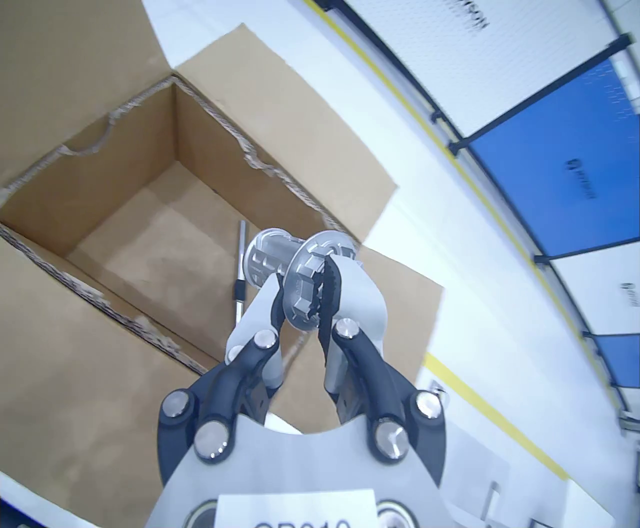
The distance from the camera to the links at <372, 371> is 7.5 centimetres.
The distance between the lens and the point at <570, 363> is 210.0 centimetres.
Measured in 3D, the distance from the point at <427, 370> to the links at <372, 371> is 148.5 centimetres.
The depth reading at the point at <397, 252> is 140.6 centimetres.
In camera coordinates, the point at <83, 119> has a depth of 19.9 centimetres.
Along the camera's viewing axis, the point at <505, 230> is 203.6 centimetres out.
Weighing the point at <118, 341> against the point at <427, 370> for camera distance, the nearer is the point at <118, 341>.
